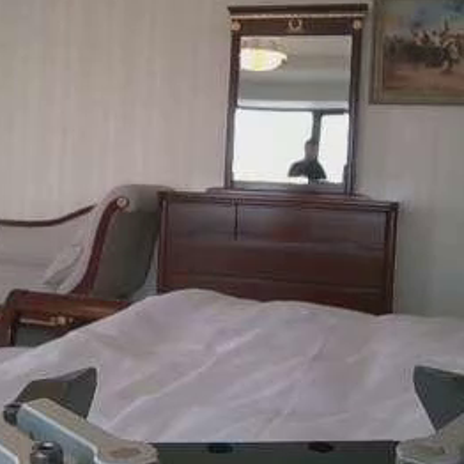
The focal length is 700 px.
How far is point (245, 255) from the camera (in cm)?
336.6
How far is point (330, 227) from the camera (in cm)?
326.3
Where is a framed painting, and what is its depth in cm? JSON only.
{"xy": [457, 43], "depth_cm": 352.8}
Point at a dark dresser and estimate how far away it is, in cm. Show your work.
Location: (324, 248)
Edge pixels: (161, 234), (394, 257)
Size in pixels = √((394 − 161)² + (257 − 234)²) = 234 px
Real size ≈ 112.2 cm
Depth = focal length × real size ÷ size in pixels = 700 × 112.2 ÷ 234 = 335.6 cm
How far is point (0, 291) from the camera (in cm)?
343.6
